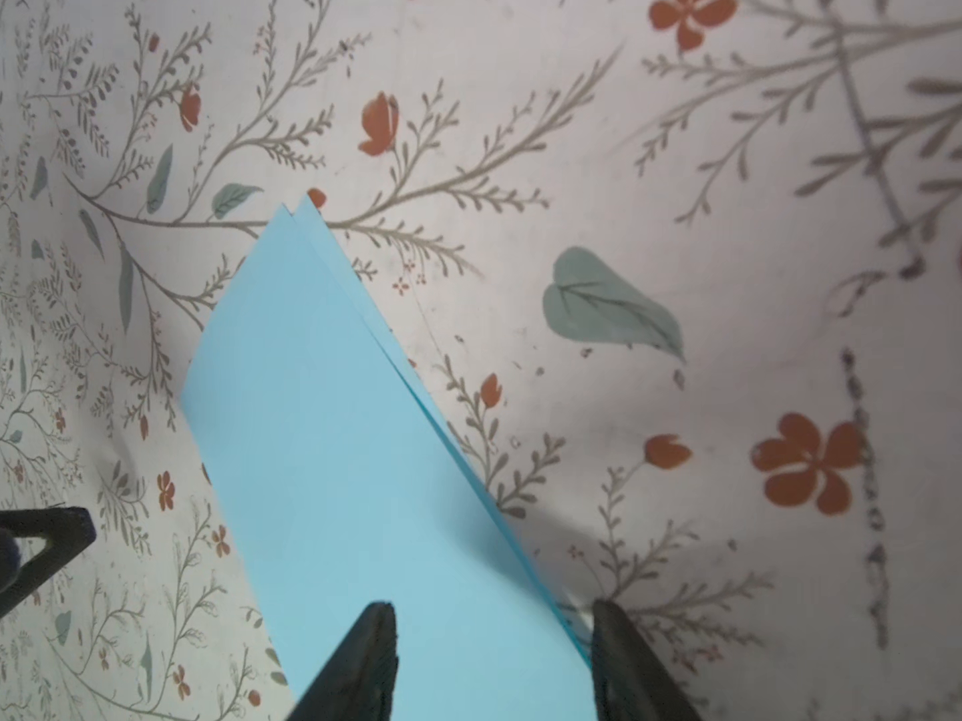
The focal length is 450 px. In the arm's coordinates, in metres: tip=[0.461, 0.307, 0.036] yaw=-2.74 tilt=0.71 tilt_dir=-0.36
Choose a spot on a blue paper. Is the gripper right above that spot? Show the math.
Blue paper: at (353, 506)
Going straight down, the gripper lands at: (523, 598)
Error right in the image: about -0.058 m
Error up in the image: about 0.012 m
Image right, in the arm's axes = (cos(yaw), sin(yaw)) = (cos(-2.74), sin(-2.74)) = (-0.920, -0.391)
Image up, in the arm's axes = (-sin(yaw), cos(yaw)) = (0.391, -0.920)
Move = error right * image right + error up * image up = -0.058 * (-0.920, -0.391) + 0.012 * (0.391, -0.920) = (0.058, 0.012) m
Goal = tip + move = (0.461, 0.307) + (0.058, 0.012) = (0.519, 0.319) m
Distance to move = sqrt(0.058^2 + 0.012^2) = 0.059 m
Lined up (within 0.02 m)? 0.059 >= 0.02, so no
